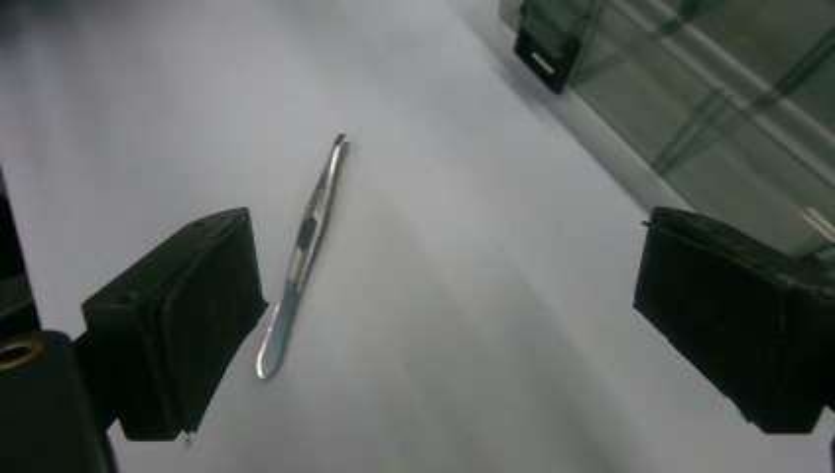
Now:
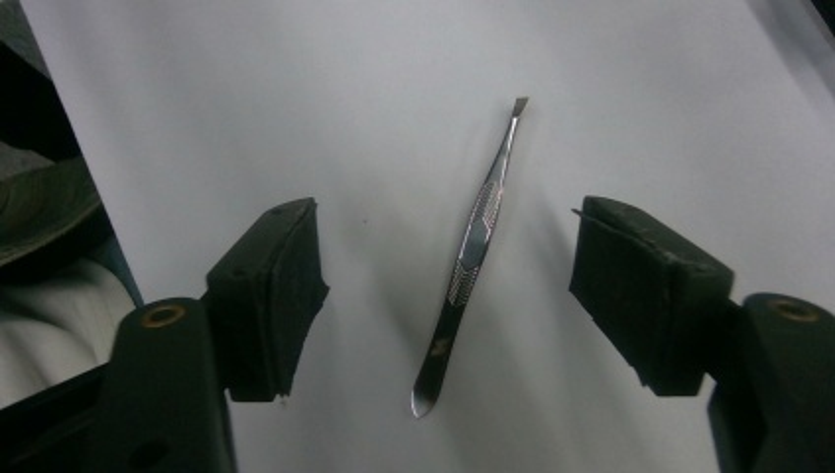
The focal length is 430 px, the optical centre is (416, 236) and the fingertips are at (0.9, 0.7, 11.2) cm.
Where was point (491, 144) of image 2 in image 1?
[322, 167]
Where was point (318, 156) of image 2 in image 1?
[196, 187]
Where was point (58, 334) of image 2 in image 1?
out of view
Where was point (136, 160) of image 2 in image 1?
[54, 203]
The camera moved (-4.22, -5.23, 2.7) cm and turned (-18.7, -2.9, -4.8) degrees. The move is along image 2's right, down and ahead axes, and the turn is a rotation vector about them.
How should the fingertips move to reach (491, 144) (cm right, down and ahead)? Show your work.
Match in image 1: (322, 167)
Lens distortion: small
Corrected for the turn = (322, 167) rotated by (18.7, 2.9, 4.8) degrees = (348, 3)
Shift in x = 348 - 491 = -143 px
Pixels from centre = 348 - 416 = -68 px
Depth = (focal length * move right - pixels from centre * move ahead) / shift = (430 * (-4.22) - (-68) * 2.7) / (-143) = (-1814.6 - (-183.6)) / (-143) = -1631 / (-143) = 11.4 cm
Right of the camera = (x - centre x) * depth / focal length = (491 - 416) * 11.4 / 430 = 2.0 cm
Down from the camera = (y - centre y) * depth / focal length = (144 - 236) * 11.4 / 430 = -2.4 cm
From the fingertips = (right, down, depth) - fingertips = (2.0, -2.4, 11.4) - (0.9, 0.7, 11.2) = (1.1, -3.1, 0.2) cm
Would closing now pinch that exact spot? no
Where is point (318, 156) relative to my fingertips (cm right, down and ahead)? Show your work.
Match in image 1: (196, 187)
Lens distortion: small
Corrected for the turn = (196, 187) rotated by (18.7, 2.9, 4.8) degrees = (213, 17)
Shift in y = 17 - 156 = -139 px
Pixels from centre = 17 - 236 = -219 px
Depth = (focal length * move down - pixels from centre * move ahead) / shift = (430 * (-5.23) - (-219) * 2.7) / (-139) = (-2248.9 - (-591.3)) / (-139) = -1657.6 / (-139) = 11.9 cm
Right of the camera = (x - centre x) * depth / focal length = (318 - 416) * 11.9 / 430 = -2.7 cm
Down from the camera = (y - centre y) * depth / focal length = (156 - 236) * 11.9 / 430 = -2.2 cm
From the fingertips = (right, down, depth) - fingertips = (-2.7, -2.2, 11.9) - (0.9, 0.7, 11.2) = (-3.6, -2.9, 0.7) cm
Would closing now pinch that exact spot? no
